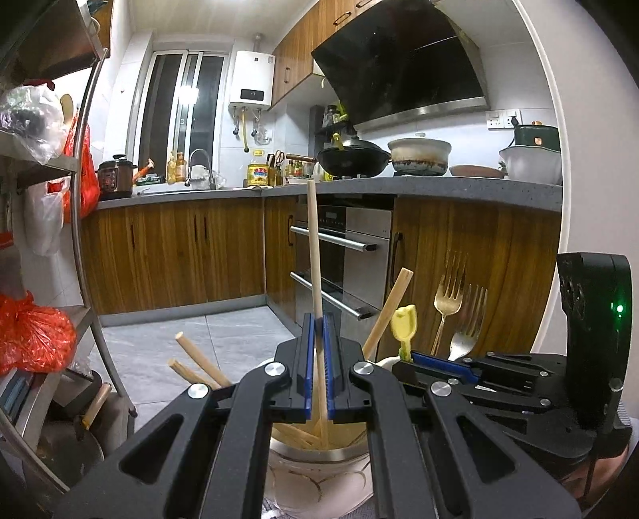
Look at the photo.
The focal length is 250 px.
Estimate the distance from the camera to the spot at pixel (212,70).
Approximately 5.3 ft.
Work out how far the spot at pixel (128,234) is from the camera's viewpoint.
Approximately 3.6 ft.
Which is farther out, the spot at pixel (164,291) or the spot at pixel (280,164)?
The spot at pixel (280,164).
In this image, which is closer: the spot at pixel (218,410) or the spot at pixel (206,296)?
The spot at pixel (218,410).
